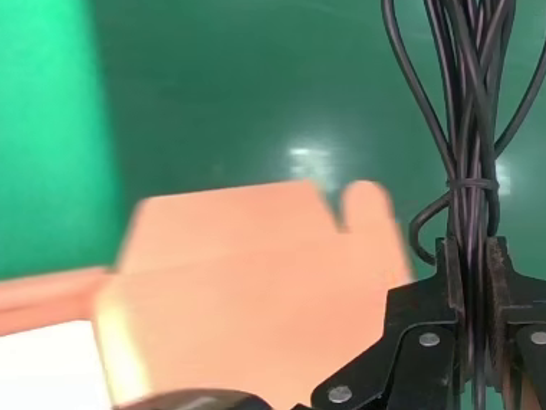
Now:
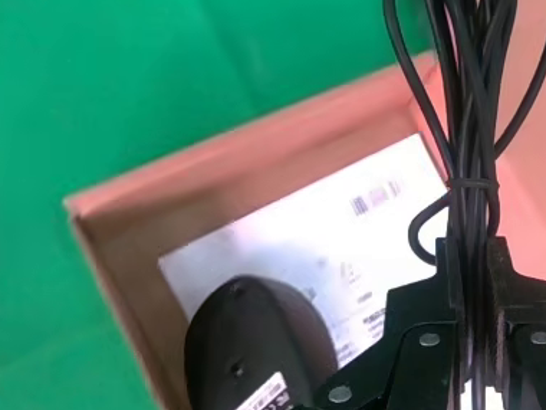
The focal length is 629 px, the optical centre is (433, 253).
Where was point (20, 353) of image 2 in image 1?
out of view
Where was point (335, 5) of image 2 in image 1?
[72, 187]
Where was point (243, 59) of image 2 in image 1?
out of view
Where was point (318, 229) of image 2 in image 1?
out of view
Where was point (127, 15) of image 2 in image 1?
out of view
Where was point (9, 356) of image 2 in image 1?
out of view
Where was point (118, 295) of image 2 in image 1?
out of view
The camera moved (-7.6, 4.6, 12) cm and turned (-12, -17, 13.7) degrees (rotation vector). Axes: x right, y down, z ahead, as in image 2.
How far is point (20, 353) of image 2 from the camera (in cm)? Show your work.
Same point in image 1: out of view, so can't triangulate
Depth ≈ 26.4 cm
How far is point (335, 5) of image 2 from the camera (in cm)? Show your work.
Same point in image 1: (72, 187)
Lens distortion: small
Without the rotation = (72, 187) rotated by (12, 17, -13.7) degrees = (262, 126)
Parallax in y = 126 - 5 = 121 px
Pixels from centre = 126 - 253 = -127 px
Depth = (focal length · move down - pixels from centre · move ahead) / parallax = (629 · 4.6 - (-127) · 12) / 121 = (2893.4 - (-1524)) / 121 = 4417.4 / 121 = 36.5 cm
